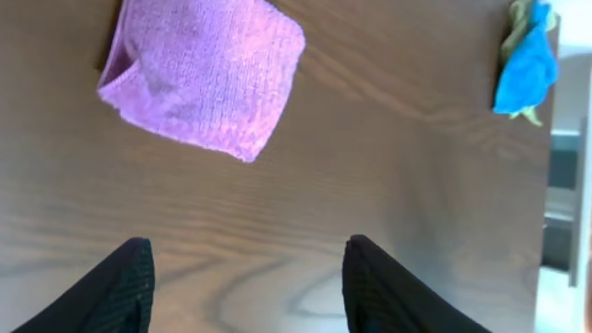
- Determine the axial distance between the fingertips and the purple cloth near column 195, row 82.
- 19.4 cm
- Does the purple cloth lie left or right of the jaws?
- Left
